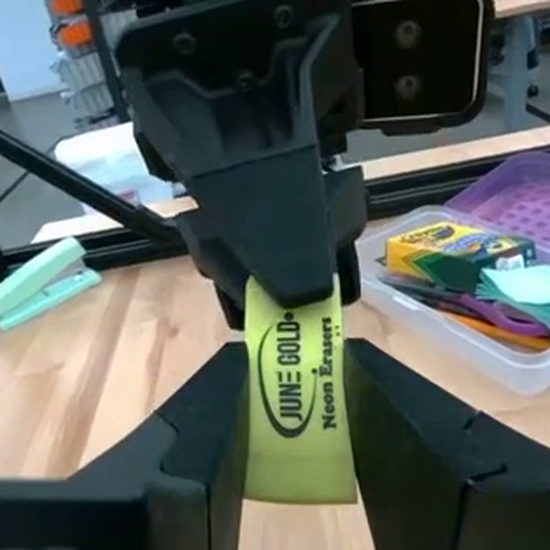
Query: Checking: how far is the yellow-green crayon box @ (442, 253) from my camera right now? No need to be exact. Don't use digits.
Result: Forty-five centimetres.
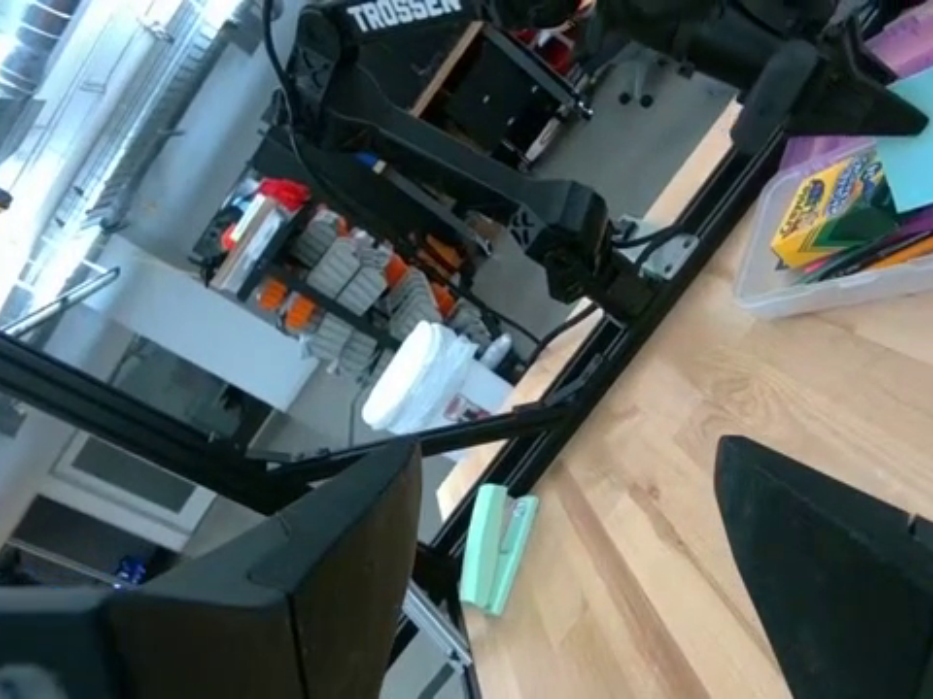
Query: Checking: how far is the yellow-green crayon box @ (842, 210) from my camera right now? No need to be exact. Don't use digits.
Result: Forty-three centimetres.
